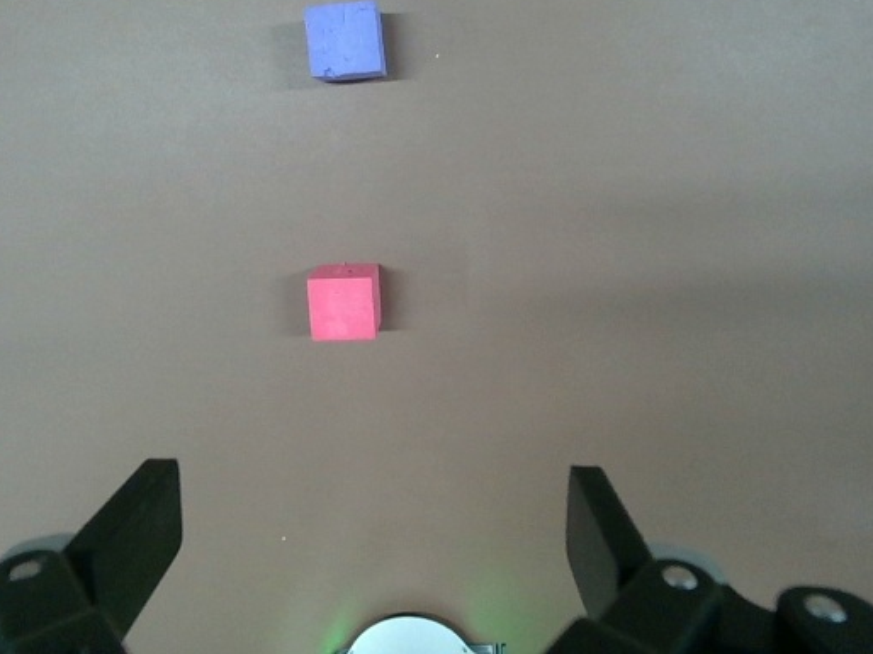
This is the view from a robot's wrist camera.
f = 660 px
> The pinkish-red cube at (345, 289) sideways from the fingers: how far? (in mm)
55 mm left
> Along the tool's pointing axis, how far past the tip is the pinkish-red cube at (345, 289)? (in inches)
17.3 in
